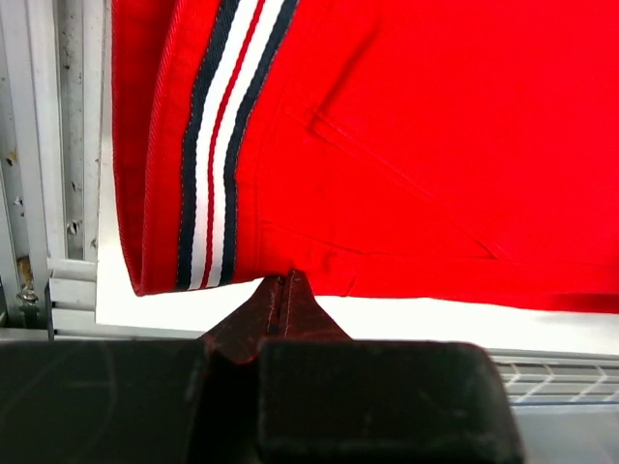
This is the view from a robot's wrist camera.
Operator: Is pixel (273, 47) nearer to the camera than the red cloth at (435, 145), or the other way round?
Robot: pixel (273, 47)
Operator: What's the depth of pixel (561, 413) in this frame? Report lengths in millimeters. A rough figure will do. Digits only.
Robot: 535
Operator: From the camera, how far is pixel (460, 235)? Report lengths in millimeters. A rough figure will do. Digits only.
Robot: 222
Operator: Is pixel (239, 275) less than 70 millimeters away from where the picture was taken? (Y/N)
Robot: N
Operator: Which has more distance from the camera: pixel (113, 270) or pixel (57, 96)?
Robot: pixel (113, 270)
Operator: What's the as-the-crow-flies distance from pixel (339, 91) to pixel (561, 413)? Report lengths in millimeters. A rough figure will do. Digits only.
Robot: 606
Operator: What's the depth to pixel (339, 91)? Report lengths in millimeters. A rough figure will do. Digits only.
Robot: 153
